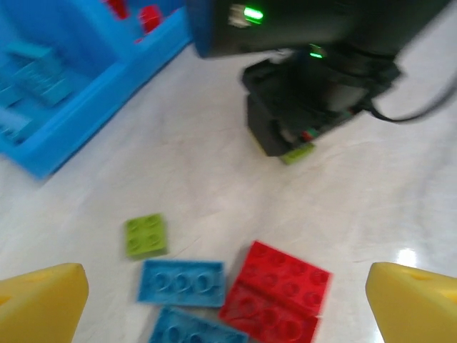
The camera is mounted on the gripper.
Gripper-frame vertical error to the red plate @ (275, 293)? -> down by 9.2 cm
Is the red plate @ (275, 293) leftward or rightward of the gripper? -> right
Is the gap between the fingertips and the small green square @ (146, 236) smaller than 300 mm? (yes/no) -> yes
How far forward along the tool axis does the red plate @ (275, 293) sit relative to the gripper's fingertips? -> 7.3 cm
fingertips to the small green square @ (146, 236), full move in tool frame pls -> left by 6.4 cm / down by 7.5 cm / forward by 11.6 cm
